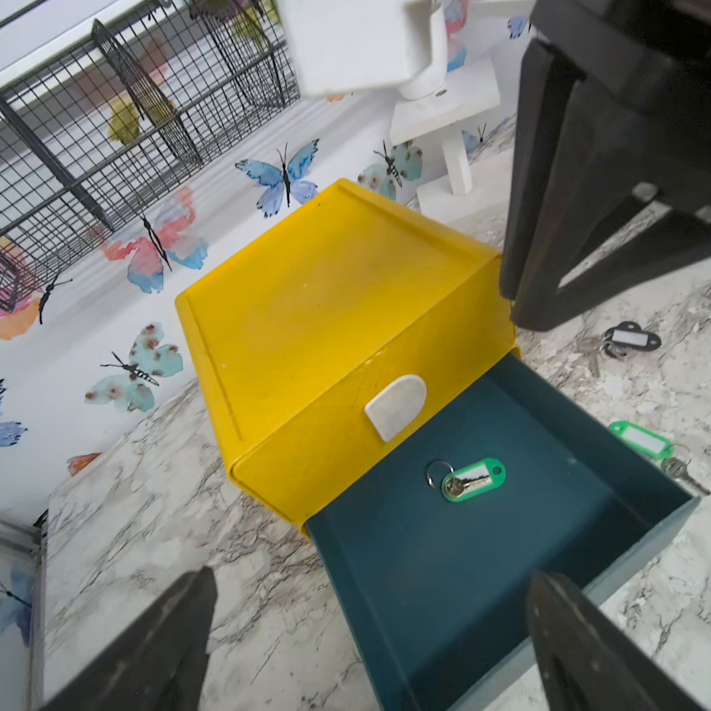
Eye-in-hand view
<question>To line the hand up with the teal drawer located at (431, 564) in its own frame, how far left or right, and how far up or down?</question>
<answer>Right 4.3 centimetres, down 15.1 centimetres</answer>
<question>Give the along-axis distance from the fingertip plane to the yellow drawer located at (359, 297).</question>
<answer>About 17.1 centimetres</answer>
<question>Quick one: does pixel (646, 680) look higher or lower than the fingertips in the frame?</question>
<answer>Lower</answer>
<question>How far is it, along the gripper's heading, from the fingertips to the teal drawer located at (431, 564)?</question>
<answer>About 12.3 centimetres</answer>
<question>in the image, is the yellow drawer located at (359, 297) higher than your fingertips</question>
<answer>Yes</answer>
